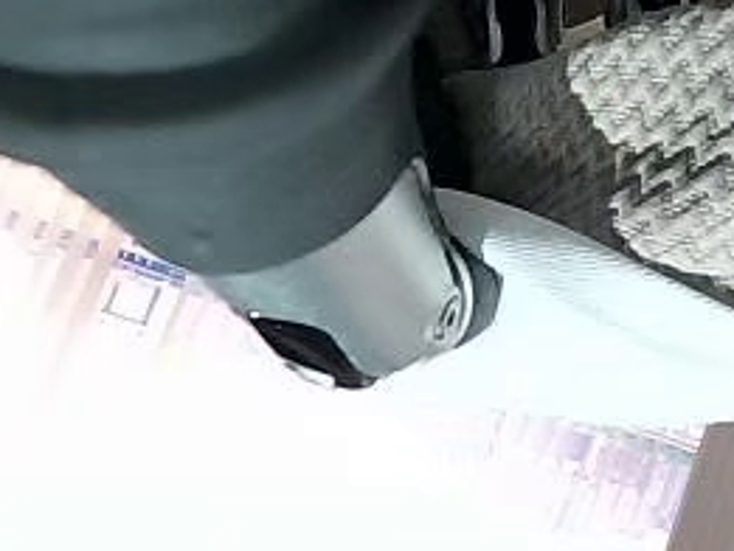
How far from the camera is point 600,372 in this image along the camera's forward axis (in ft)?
0.41

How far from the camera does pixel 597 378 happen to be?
130mm

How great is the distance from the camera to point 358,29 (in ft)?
0.22

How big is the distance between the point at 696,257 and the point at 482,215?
2.4 centimetres

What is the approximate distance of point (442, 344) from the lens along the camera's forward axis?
10.3cm

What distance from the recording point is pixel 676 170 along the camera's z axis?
0.09 m

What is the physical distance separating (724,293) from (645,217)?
1.3 centimetres

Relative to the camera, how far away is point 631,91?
0.09 metres

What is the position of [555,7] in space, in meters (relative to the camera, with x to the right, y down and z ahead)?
(0.028, -0.040, 0.129)

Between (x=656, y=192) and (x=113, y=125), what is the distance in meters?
0.05

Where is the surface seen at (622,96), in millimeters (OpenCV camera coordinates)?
(26, -18, 87)

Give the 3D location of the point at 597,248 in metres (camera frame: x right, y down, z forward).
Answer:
(0.025, -0.003, 0.092)

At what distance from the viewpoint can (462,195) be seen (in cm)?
9.8

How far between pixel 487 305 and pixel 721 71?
0.04 metres

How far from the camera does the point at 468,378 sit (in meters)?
0.14

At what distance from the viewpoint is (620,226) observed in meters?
0.09

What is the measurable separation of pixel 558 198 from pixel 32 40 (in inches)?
2.15
